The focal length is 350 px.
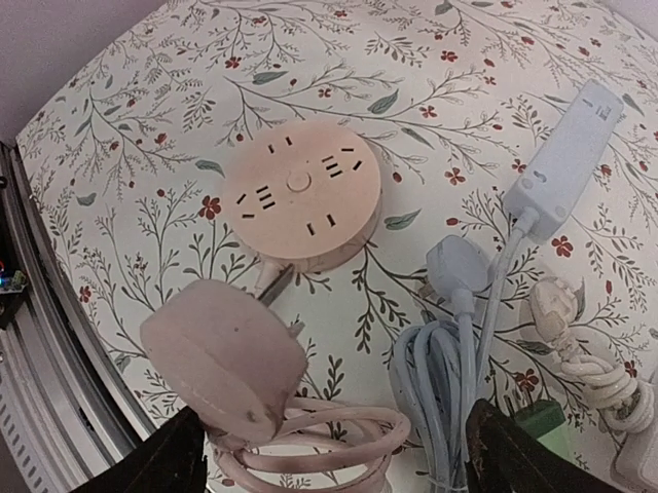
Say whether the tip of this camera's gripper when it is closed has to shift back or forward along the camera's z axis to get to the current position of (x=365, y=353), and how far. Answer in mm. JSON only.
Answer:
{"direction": "forward", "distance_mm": 108}

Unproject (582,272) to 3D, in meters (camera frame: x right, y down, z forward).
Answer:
(0.176, 0.019, 0.201)

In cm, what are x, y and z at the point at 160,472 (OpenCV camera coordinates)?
(-4.1, 5.6, 6.6)

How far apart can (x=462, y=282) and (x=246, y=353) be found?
0.126 meters

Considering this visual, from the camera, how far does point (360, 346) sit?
203mm

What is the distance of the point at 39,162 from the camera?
11.76 inches

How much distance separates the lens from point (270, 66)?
297 millimetres

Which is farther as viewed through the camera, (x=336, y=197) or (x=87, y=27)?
(x=87, y=27)

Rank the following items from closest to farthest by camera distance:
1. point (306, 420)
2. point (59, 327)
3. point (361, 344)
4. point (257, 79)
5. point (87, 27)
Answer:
point (306, 420) → point (361, 344) → point (59, 327) → point (257, 79) → point (87, 27)

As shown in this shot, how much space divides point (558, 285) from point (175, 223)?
0.262m

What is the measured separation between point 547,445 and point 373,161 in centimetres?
19.7

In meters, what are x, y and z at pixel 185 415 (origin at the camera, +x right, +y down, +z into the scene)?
(-0.041, 0.048, 0.085)

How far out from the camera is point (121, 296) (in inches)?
9.04

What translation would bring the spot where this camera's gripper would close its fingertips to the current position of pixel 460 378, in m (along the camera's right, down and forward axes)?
(0.061, 0.011, 0.059)

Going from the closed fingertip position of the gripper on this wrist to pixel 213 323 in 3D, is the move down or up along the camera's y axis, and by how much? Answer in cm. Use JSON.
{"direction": "up", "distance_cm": 3.4}

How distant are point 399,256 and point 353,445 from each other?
12.0 centimetres

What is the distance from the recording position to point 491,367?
189mm

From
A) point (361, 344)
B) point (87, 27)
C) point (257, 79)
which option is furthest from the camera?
point (87, 27)

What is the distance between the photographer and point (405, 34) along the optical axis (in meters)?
0.297

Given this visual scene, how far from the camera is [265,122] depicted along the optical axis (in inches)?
10.66

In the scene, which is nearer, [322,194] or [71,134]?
[322,194]

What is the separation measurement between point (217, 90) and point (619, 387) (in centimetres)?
38.3

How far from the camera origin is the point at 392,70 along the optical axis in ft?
0.916

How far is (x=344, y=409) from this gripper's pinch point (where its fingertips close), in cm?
9.5

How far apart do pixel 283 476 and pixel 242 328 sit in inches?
6.00

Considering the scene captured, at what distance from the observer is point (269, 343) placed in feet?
0.274
